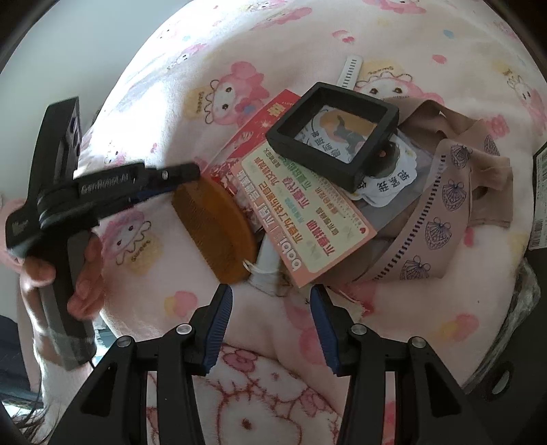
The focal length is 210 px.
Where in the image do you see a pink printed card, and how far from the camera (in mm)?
(304, 219), 123 mm

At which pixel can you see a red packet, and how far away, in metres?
[260,126], 0.165 metres

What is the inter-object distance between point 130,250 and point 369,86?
0.252m

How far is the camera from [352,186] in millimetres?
110

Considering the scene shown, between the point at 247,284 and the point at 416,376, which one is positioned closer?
the point at 416,376

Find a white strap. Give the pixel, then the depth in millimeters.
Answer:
(347, 72), 136 millimeters

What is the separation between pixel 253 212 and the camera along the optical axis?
14.9 centimetres

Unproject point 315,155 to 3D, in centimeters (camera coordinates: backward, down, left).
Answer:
(-11.3, -4.5, -2.6)

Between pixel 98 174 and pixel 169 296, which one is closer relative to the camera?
pixel 98 174

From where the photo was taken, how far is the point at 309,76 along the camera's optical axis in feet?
0.493

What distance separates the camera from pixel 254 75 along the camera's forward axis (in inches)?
6.52

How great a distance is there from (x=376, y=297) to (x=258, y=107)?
18.1cm

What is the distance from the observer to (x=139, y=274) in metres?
0.148

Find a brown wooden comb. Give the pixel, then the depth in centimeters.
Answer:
[215, 229], 16.0 centimeters

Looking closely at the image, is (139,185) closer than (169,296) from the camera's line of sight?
Yes

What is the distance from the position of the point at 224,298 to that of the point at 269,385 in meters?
0.060

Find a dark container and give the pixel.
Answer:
[539,205]

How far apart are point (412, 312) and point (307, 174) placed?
0.108m

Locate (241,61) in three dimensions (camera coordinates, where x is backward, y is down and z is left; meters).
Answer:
(-0.167, -0.183, 0.030)

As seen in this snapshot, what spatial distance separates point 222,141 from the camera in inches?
6.87

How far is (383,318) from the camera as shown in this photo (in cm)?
10.8

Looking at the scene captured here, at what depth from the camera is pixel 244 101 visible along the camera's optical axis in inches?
6.77
